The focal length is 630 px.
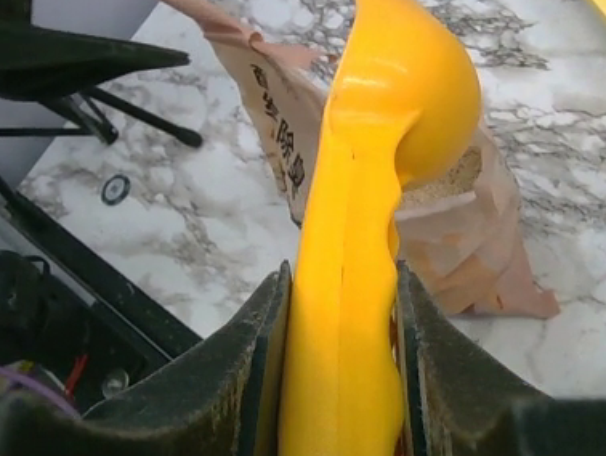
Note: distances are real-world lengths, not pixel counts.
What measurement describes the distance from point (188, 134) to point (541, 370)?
1.471 feet

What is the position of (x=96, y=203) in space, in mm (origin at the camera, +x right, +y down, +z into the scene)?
(-238, -30, 762)

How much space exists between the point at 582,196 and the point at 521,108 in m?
0.105

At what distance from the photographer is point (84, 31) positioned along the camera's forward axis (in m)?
0.848

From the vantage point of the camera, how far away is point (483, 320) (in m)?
0.491

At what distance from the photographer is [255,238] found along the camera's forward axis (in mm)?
631

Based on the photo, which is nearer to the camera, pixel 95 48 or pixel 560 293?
pixel 95 48

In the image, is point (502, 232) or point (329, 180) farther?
point (502, 232)

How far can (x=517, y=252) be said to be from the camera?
0.434 meters

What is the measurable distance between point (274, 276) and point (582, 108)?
46.7 centimetres

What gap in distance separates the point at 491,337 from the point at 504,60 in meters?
0.267

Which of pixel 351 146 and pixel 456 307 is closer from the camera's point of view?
pixel 351 146

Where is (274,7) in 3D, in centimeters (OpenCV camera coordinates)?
(-3.4, -26.7, 75.9)

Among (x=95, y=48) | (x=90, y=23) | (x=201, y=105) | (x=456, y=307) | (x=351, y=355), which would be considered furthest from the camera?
(x=90, y=23)

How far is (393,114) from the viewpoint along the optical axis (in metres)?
0.170

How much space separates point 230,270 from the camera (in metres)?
0.631

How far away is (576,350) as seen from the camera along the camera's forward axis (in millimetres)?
450

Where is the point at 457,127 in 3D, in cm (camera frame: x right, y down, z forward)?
(4.6, -3.0, 18.2)

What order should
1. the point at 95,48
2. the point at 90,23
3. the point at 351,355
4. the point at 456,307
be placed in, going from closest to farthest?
the point at 351,355 < the point at 95,48 < the point at 456,307 < the point at 90,23

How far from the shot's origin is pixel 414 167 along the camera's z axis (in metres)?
0.179

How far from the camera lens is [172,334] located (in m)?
0.635

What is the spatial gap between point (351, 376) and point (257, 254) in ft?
1.686
